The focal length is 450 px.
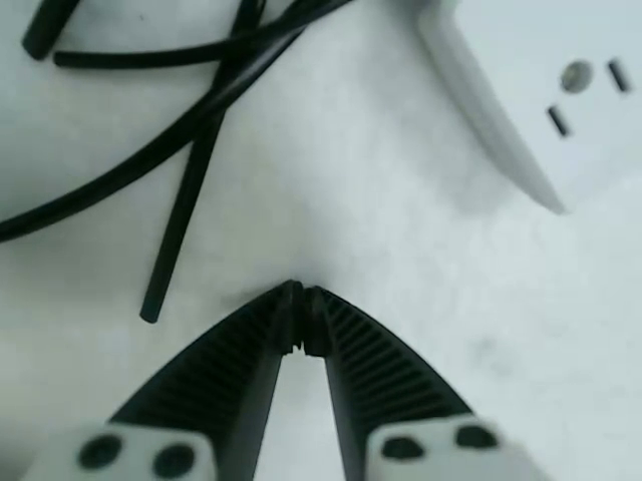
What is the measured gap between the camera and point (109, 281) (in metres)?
0.127

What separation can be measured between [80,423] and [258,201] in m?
0.093

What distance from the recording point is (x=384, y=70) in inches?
4.22

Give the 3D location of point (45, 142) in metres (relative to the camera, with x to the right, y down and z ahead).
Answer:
(-0.066, -0.022, 0.113)

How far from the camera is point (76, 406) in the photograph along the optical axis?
14.2 centimetres

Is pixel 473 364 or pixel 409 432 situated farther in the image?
pixel 473 364

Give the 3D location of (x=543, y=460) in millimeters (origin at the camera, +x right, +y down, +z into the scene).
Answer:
(75, 75, 151)

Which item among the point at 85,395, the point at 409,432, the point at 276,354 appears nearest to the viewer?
the point at 409,432

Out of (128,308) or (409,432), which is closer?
(409,432)

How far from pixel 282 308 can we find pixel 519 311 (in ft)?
0.227

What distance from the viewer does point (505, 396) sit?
14.2 cm

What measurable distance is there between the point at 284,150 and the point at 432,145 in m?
0.037

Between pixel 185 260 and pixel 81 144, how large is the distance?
0.038 m

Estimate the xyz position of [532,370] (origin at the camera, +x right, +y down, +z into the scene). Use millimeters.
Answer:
(65, 41, 138)

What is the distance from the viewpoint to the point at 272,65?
106 millimetres

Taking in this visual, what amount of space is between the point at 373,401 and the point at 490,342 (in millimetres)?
64

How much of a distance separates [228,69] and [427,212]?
6.1 cm

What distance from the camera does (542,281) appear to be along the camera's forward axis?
5.01 inches

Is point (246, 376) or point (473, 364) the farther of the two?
point (473, 364)

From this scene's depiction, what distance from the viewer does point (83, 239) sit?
0.122 metres

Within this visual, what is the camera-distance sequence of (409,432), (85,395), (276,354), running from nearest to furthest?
(409,432)
(276,354)
(85,395)

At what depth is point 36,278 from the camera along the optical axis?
0.126 metres

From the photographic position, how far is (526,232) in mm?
122
